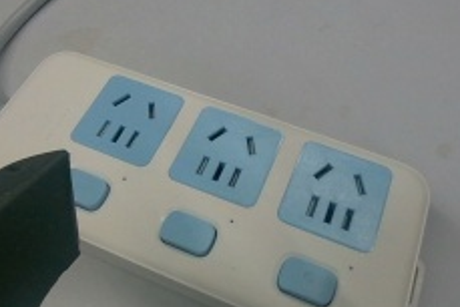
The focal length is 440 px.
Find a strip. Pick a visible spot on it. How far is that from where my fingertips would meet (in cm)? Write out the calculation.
Where the fingertips would meet: at (282, 163), depth ≈ 11.2 cm
Strip: at (199, 215), depth ≈ 15.0 cm
Forward = object depth − fingertip depth = 15.0 − 11.2 = 3.8 cm
Right of the fingertips ≈ -2.5 cm
Down from the fingertips ≈ 2.0 cm
Total distance = √(forward² + right² + down²) = √(3.8² + (-2.5)² + 2.0²) = 5.0 cm
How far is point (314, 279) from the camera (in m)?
0.138
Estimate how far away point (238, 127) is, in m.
0.167
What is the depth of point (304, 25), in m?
0.234
